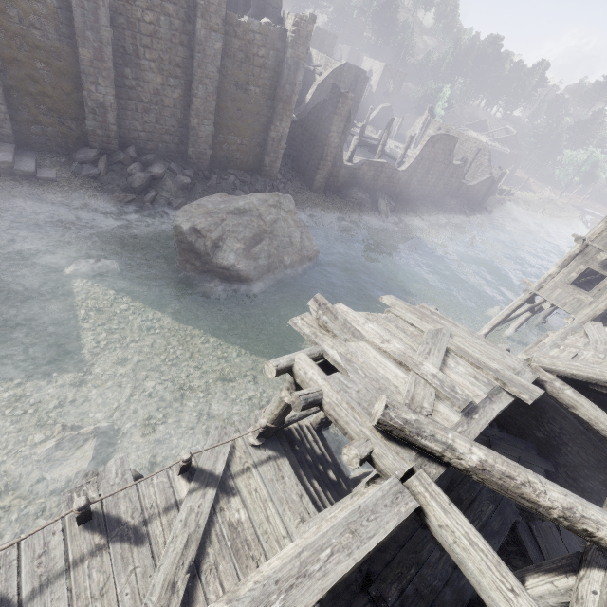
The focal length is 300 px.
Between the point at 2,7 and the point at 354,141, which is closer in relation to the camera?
the point at 2,7

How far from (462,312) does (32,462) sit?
2201cm

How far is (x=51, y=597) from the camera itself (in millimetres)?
4180

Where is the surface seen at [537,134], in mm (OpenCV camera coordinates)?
(57340, -41522, 74438)

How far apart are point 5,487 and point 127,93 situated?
17443 millimetres

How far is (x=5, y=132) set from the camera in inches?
557

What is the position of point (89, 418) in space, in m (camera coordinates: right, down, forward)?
(-5.90, 3.18, 8.38)

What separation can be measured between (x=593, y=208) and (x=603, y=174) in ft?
47.3

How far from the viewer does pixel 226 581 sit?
4.80 metres

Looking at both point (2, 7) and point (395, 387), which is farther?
point (2, 7)

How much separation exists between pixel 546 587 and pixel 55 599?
23.6ft

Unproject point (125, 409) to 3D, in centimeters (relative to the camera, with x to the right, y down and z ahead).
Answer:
(-520, 309, 888)

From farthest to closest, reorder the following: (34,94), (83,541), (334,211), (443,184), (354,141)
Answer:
1. (443,184)
2. (354,141)
3. (334,211)
4. (34,94)
5. (83,541)

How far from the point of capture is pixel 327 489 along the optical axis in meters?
7.09

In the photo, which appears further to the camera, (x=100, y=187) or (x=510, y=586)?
(x=100, y=187)

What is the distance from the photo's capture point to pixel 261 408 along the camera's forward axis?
10227mm

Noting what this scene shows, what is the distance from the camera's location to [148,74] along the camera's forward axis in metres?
15.5

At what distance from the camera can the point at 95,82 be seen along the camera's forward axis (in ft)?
47.4

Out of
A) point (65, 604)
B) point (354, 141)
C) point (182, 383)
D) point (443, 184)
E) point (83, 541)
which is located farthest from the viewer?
point (443, 184)

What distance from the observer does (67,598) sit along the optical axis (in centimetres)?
421

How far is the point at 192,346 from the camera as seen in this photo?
446 inches

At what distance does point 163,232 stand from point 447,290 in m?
19.3

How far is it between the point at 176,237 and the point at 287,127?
12.5 metres
